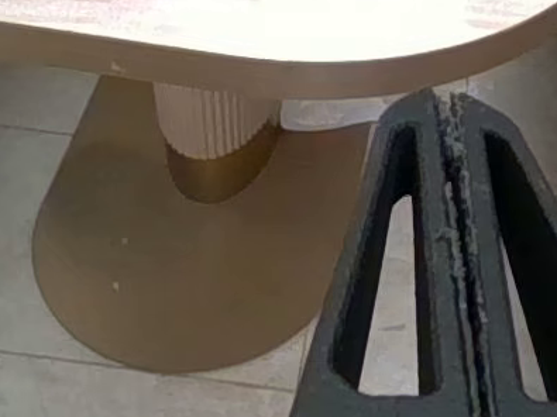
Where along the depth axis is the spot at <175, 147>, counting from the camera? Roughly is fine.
approx. 1.15 m
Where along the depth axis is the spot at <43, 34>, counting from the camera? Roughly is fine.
approx. 0.33 m
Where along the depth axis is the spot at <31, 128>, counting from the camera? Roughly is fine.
approx. 1.27 m
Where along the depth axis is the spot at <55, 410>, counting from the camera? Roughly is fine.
approx. 1.03 m
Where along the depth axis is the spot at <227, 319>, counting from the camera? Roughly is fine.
approx. 1.10 m
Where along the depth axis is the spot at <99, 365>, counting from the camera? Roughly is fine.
approx. 1.06 m
